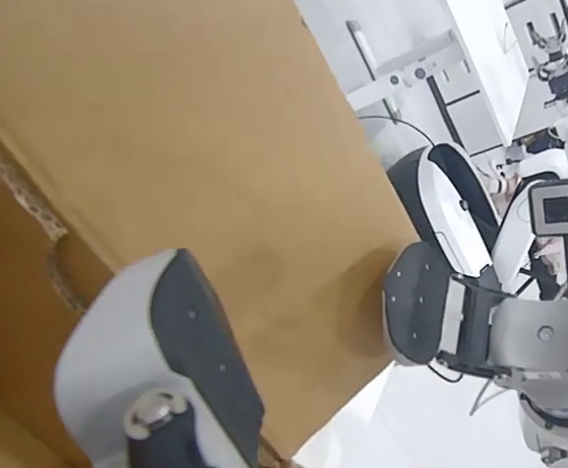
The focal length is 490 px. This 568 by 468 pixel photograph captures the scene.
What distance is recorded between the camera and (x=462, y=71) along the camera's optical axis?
109.07 inches

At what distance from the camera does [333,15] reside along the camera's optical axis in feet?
7.138

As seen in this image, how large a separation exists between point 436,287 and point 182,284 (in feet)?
0.500

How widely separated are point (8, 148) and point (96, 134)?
0.085 ft

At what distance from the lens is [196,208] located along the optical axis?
21.4 cm

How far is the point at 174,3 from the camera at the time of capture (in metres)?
0.210

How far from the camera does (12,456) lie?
305mm

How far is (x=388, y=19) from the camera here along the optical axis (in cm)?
262.8

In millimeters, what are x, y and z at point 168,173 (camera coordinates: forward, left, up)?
(210, 43, 23)

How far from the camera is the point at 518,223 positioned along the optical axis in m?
1.744

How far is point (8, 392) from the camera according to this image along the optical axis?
0.971ft

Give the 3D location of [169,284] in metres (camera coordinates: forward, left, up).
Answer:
(0.106, 0.022, -0.010)

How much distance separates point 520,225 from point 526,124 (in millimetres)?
438

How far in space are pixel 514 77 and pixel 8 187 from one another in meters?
1.804

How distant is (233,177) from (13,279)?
0.094m

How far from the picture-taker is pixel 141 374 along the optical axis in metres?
0.089

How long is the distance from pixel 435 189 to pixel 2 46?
1.686 meters

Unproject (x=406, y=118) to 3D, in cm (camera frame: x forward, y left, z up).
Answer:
(245.5, -60.8, 59.9)
